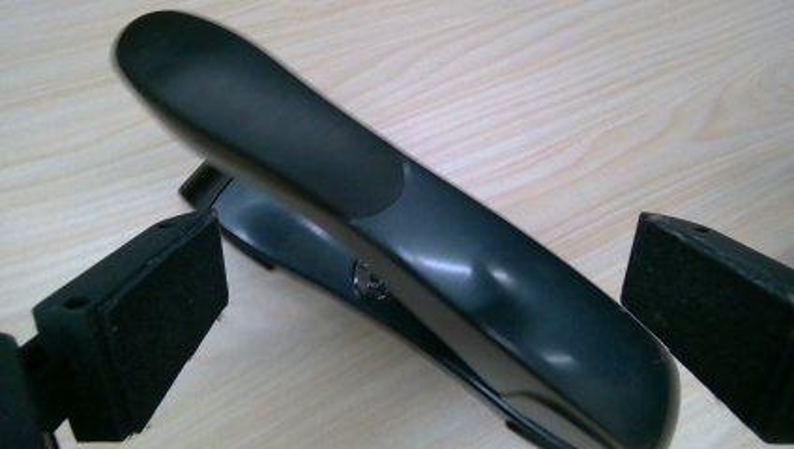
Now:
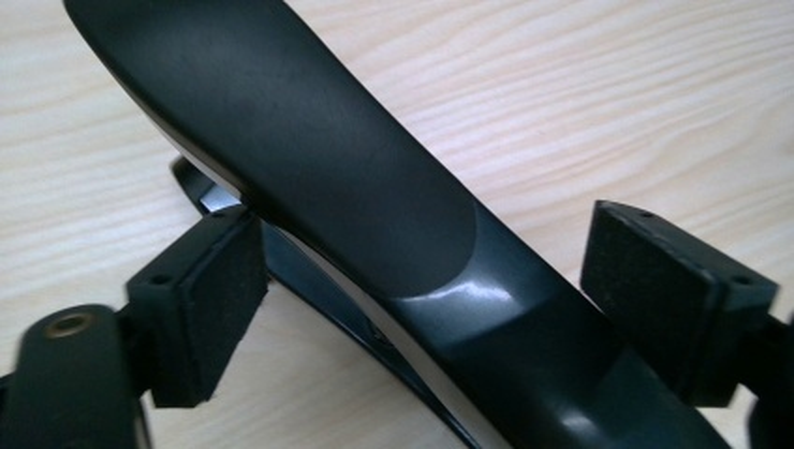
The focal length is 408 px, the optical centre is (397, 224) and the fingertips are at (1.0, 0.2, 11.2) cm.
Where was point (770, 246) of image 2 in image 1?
[689, 216]
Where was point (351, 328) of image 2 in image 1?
[345, 289]
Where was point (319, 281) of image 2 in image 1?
[315, 252]
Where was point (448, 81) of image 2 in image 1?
[407, 103]
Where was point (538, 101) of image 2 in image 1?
[482, 114]
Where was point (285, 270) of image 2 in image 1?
[283, 257]
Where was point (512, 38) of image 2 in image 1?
[457, 65]
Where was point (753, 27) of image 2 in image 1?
[661, 40]
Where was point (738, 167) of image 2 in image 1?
[656, 154]
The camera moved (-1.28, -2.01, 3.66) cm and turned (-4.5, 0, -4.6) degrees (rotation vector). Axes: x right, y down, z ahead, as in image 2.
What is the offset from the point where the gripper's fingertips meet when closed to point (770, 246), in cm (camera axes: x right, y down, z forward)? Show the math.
In image 1: (689, 216)
Lens distortion: small
Without the rotation = (689, 216) rotated by (4.5, 0, 4.6) degrees = (691, 207)
Disparity in x = 691 - 770 = -79 px
Pixels from centre = 691 - 397 = 294 px
Depth = (focal length * move right - pixels from centre * move ahead) / disparity = (408 * (-1.28) - 294 * 3.66) / (-79) = (-522.24 - 1076.04) / (-79) = -1598.28 / (-79) = 20.2 cm
Right of the camera: about 18.7 cm
Down from the camera: about 1.1 cm
From the fingertips = (right, down, depth) - fingertips = (18.7, 1.1, 20.2) - (1.0, 0.2, 11.2) = (17.7, 0.9, 9.0) cm
Would closing now pinch that exact spot? no
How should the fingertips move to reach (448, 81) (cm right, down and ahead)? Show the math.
In image 1: (407, 103)
Lens distortion: small
Without the rotation = (407, 103) rotated by (4.5, 0, 4.6) degrees = (419, 69)
Disparity in x = 419 - 448 = -29 px
Pixels from centre = 419 - 397 = 22 px
Depth = (focal length * move right - pixels from centre * move ahead) / disparity = (408 * (-1.28) - 22 * 3.66) / (-29) = (-522.24 - 80.52) / (-29) = -602.76 / (-29) = 20.8 cm
Right of the camera = (x - centre x) * depth / focal length = (448 - 397) * 20.8 / 408 = 2.6 cm
Down from the camera = (y - centre y) * depth / focal length = (81 - 224) * 20.8 / 408 = -7.3 cm
From the fingertips = (right, down, depth) - fingertips = (2.6, -7.3, 20.8) - (1.0, 0.2, 11.2) = (1.6, -7.5, 9.6) cm
Would closing now pinch that exact spot? no
